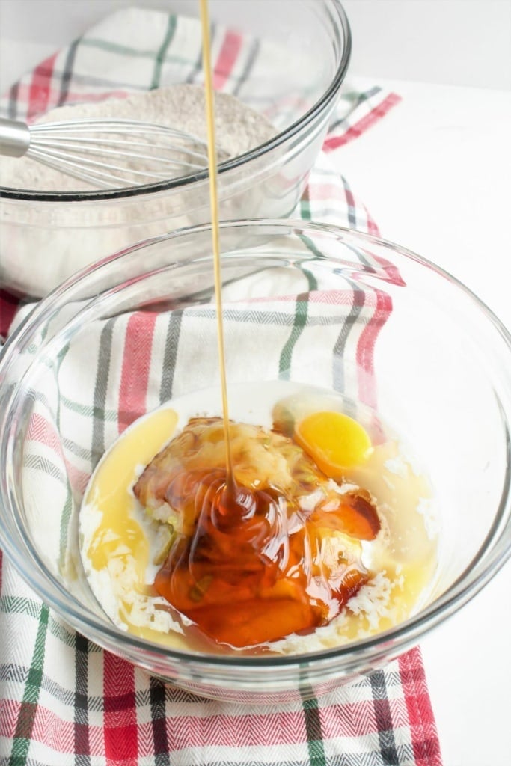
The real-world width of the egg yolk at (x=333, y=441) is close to 0.038 metres.
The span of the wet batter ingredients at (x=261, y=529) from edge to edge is 0.155 metres.
